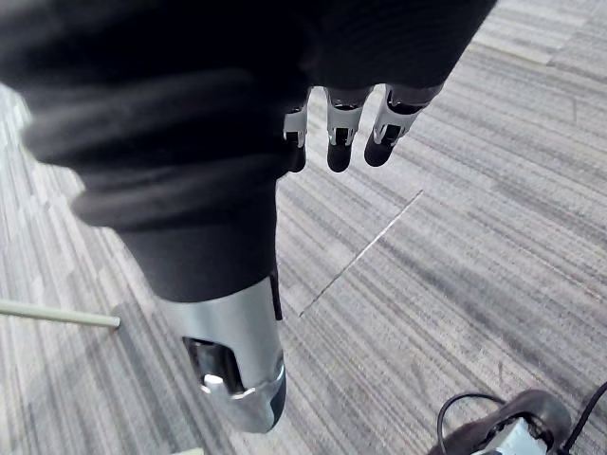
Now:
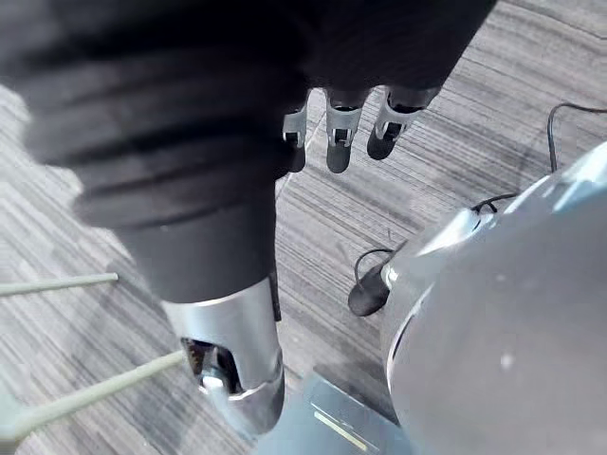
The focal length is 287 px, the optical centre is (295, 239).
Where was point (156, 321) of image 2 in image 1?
[136, 398]
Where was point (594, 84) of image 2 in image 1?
out of view
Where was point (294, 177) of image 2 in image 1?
[364, 255]
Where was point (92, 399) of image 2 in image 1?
out of view
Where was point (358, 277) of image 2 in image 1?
[443, 432]
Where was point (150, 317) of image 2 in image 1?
[132, 388]
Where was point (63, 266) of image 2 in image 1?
[72, 296]
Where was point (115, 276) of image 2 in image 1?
[117, 321]
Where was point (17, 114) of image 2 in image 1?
hidden
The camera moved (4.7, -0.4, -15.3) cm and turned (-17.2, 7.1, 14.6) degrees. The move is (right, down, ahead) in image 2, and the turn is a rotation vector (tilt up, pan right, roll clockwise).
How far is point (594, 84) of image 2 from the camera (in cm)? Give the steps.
In image 1: out of view, so can't triangulate
Estimated depth: about 48.1 cm
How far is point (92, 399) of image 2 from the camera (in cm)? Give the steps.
In image 1: out of view, so can't triangulate
Estimated depth: about 41.9 cm
